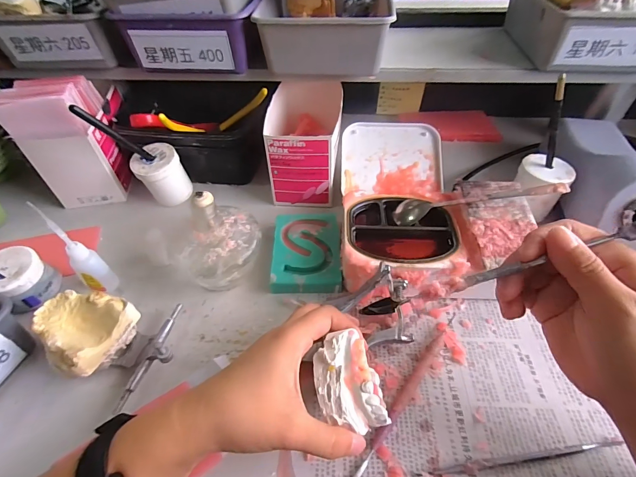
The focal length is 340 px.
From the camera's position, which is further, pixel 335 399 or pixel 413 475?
pixel 413 475

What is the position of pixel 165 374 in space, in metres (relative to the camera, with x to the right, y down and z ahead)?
(-0.139, 0.124, 0.309)

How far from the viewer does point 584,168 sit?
0.388 m

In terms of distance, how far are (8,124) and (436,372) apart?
51.5 centimetres

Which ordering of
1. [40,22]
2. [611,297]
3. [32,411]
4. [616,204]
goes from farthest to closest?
[40,22] → [616,204] → [32,411] → [611,297]

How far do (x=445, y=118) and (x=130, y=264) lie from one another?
0.542 metres

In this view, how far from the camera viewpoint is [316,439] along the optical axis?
202 millimetres

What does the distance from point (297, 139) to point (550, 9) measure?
0.318m

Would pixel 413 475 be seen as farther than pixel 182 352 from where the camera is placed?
No

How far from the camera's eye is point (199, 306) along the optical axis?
1.173 ft

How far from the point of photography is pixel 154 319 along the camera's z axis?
1.117ft

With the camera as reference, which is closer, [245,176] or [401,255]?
[401,255]

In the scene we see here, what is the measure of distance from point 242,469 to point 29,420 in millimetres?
183

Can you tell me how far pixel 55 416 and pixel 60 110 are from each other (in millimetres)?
311

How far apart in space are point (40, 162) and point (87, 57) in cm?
14.7

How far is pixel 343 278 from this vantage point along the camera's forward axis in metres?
0.357

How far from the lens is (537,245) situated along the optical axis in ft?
0.686

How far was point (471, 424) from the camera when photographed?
0.277 m

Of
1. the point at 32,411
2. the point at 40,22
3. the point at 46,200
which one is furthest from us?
the point at 46,200

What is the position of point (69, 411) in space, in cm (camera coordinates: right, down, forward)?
(-20.8, 14.4, 28.2)

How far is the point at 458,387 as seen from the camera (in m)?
0.296

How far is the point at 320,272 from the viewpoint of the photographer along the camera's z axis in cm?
35.6

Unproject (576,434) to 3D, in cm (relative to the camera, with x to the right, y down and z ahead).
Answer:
(20.7, 15.7, 27.2)
